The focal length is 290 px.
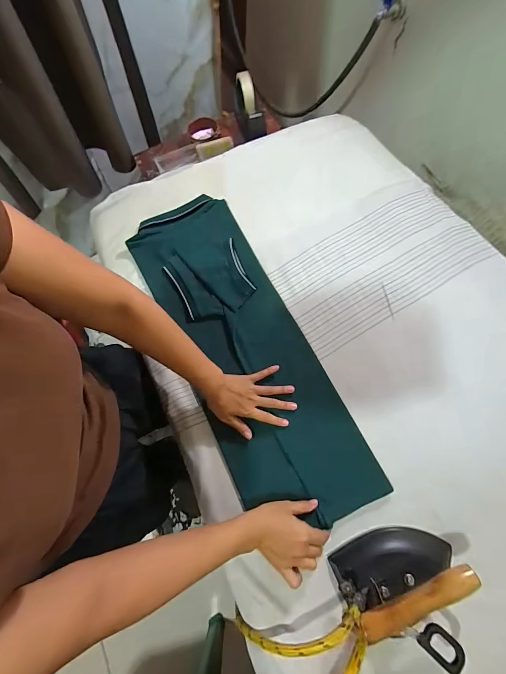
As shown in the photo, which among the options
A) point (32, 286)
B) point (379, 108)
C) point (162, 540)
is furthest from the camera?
point (379, 108)

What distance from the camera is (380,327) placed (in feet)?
1.953

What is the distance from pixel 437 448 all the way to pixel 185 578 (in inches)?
18.25

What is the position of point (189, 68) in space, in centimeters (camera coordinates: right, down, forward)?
(-20.0, -84.4, 91.9)

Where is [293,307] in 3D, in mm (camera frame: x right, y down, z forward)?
(87, -64, 638)

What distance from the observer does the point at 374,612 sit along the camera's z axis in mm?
392

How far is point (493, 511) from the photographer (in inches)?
19.27

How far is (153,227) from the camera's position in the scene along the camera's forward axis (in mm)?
697

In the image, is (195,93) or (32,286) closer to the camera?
(32,286)

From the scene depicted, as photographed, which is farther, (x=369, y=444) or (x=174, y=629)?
(x=174, y=629)

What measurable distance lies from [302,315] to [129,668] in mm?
1400

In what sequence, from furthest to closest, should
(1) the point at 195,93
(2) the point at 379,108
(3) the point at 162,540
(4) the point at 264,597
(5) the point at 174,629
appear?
(5) the point at 174,629 → (2) the point at 379,108 → (1) the point at 195,93 → (4) the point at 264,597 → (3) the point at 162,540

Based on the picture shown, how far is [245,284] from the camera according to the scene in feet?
2.137

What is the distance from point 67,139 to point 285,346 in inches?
28.47

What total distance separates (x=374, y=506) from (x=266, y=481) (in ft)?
0.649

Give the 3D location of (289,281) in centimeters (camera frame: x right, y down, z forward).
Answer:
(8.3, -12.5, 66.0)

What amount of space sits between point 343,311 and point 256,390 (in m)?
0.247

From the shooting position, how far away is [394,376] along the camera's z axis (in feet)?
1.869

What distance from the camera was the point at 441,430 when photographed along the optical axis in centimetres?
53.6

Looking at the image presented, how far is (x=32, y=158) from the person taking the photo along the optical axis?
0.756 m

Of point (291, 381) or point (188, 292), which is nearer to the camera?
point (291, 381)

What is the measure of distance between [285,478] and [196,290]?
43.0cm

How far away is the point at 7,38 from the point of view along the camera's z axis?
51.1cm
